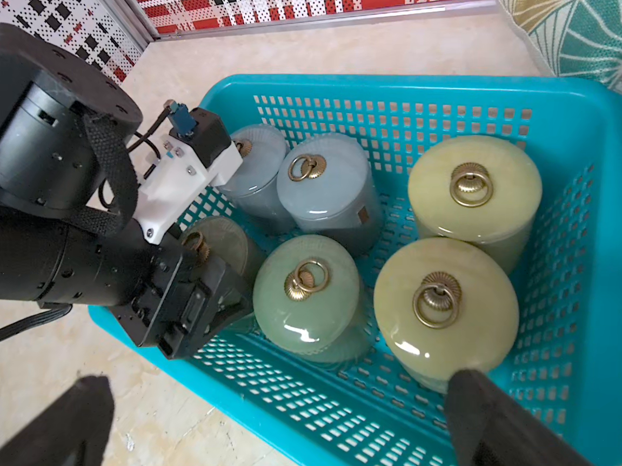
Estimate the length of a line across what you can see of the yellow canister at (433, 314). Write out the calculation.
Physical span ≈ 7.9 cm
Opposite edges: (384, 339), (507, 277)
Span in pixels = sqrt((507 - 384)^2 + (339 - 277)^2) = 138 px
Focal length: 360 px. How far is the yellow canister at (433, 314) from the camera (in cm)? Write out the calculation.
Depth = focal length * physical span / span in pixels = 360 * 7.9 / 138 = 20.6 cm
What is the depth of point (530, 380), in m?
0.215
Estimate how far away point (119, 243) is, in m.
0.227
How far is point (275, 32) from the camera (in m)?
0.637
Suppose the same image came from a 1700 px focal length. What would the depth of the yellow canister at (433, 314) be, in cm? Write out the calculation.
Depth = focal length * physical span / span in pixels = 1700 * 7.9 / 138 = 97.3 cm
